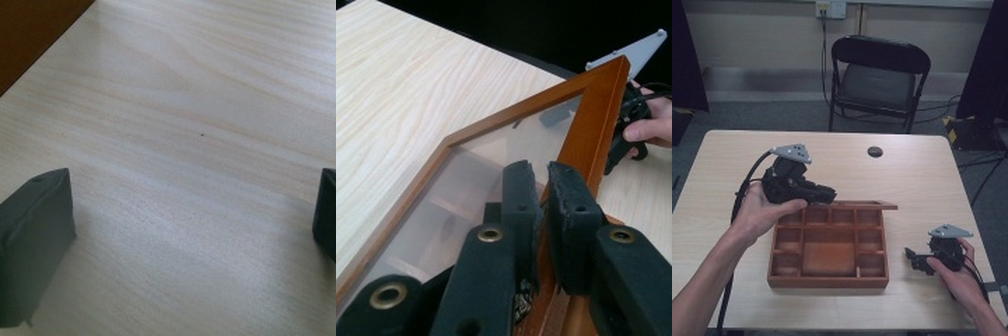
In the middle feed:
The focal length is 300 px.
depth of pixel (427, 109) ... 41.7 centimeters
pixel (555, 322) camera distance ... 8.2 centimeters
camera range to pixel (360, 103) ... 40.1 centimeters
true distance pixel (555, 322) to pixel (360, 103) ... 39.9 centimeters
pixel (559, 273) camera depth ... 8.4 centimeters
nearer of pixel (468, 304) and pixel (664, 213) ... pixel (468, 304)
distance camera to pixel (475, 44) ... 52.7 centimeters
